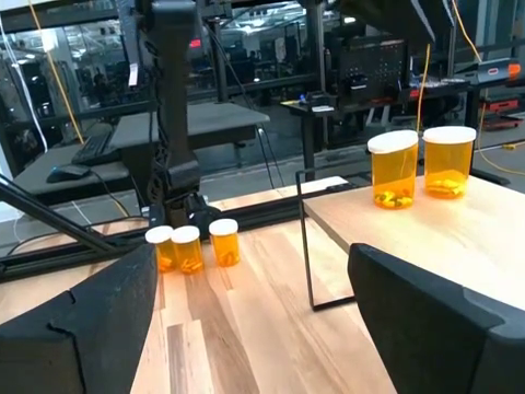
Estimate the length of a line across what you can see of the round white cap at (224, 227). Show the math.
True size ≈ 4.6 cm
Endpoints: (209, 227), (237, 227)
Apparent size = 237 − 209 = 28 px
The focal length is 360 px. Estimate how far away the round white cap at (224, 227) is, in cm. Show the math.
Depth = focal length × true size ÷ apparent size = 360 × 4.6 ÷ 28 = 59.1 cm
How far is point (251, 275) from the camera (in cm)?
53.9
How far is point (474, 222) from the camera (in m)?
0.307
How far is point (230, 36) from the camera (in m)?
3.483
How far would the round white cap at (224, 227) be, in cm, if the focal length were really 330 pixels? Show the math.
Depth = focal length × true size ÷ apparent size = 330 × 4.6 ÷ 28 = 54.2 cm
